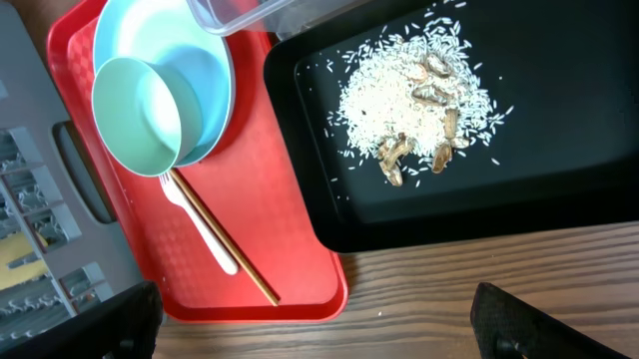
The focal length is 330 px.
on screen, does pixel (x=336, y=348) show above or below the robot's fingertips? below
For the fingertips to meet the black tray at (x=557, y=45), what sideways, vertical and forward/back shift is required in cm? right 16.6, up 6.3, forward 16.9
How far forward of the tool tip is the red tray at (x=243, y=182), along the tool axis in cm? 24.9
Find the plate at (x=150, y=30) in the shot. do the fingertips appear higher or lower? lower
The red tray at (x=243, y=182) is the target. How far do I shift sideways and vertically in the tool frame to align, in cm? left 8.2, down 8.1
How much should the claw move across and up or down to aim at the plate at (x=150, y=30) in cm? left 17.5, up 7.3
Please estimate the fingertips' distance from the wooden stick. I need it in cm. 32.8
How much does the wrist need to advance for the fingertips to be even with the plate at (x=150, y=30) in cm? 29.6
